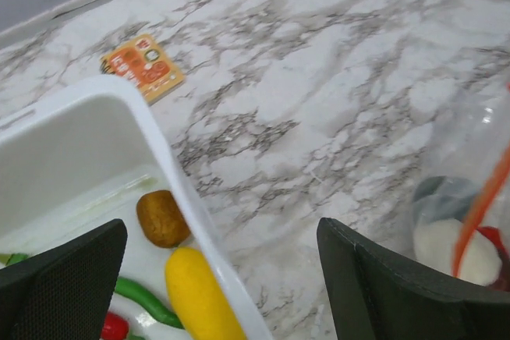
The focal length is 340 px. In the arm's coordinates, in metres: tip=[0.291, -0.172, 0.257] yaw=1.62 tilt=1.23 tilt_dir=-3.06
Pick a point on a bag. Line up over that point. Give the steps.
Bag: at (506, 188)
Going straight down, the gripper lands at: (248, 274)
Offset right in the image ≈ 0.297 m
Offset up in the image ≈ 0.089 m
Image right, in the arm's axes = (cos(yaw), sin(yaw)) = (cos(1.62), sin(1.62)) = (-0.049, 0.999)
Image up, in the arm's axes = (-sin(yaw), cos(yaw)) = (-0.999, -0.049)
Move = offset right · image right + offset up · image up = 0.297 · (-0.049, 0.999) + 0.089 · (-0.999, -0.049) = (-0.103, 0.292) m
Goal = tip + move = (0.291, -0.172) + (-0.103, 0.292) = (0.188, 0.120) m
Length of the move = √((-0.103)² + 0.292²) = 0.310 m
Lined up already (within 0.02 m)? 0.310 ≥ 0.02, so no
